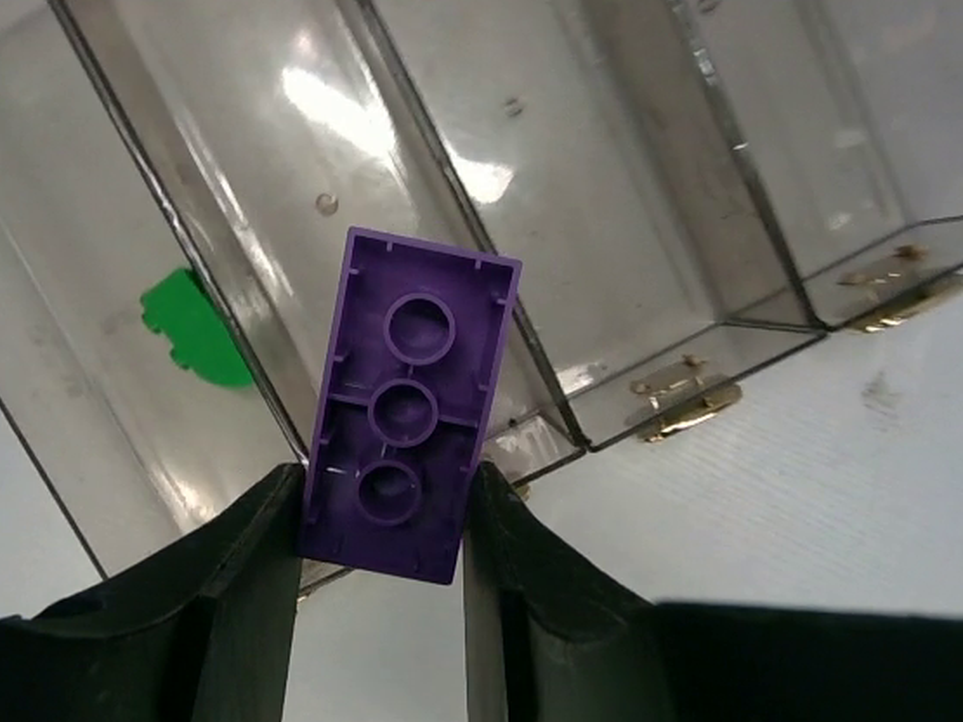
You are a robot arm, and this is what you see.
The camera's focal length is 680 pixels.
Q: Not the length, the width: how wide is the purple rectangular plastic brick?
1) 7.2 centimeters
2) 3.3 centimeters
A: 2)
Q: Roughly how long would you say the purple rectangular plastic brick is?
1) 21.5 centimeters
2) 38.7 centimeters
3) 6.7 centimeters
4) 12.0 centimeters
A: 3)
